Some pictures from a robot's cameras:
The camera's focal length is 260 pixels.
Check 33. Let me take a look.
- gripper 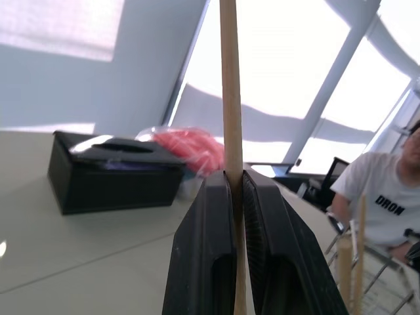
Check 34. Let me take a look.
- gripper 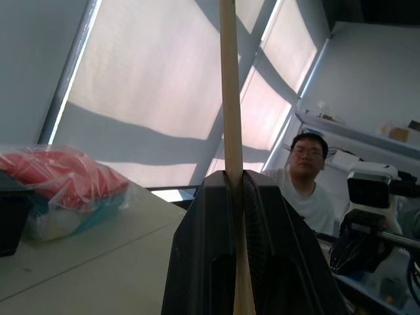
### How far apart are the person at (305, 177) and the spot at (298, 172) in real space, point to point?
41 mm

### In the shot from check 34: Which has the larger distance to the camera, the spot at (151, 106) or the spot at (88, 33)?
the spot at (151, 106)

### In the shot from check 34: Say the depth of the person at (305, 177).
1262 mm

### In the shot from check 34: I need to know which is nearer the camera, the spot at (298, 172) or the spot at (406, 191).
the spot at (406, 191)

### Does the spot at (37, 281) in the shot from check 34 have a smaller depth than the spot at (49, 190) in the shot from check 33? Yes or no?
yes

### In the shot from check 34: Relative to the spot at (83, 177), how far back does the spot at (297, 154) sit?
846 mm

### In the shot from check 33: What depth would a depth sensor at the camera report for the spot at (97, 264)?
323 mm

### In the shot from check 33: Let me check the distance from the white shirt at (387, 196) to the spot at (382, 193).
21 mm

